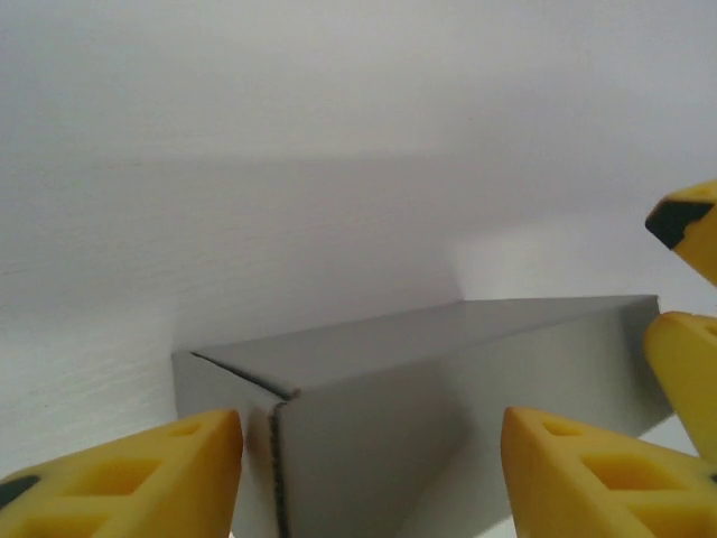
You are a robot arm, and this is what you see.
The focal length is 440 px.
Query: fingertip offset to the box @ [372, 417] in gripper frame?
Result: right: 2 millimetres, then up: 3 millimetres, then forward: 1 millimetre
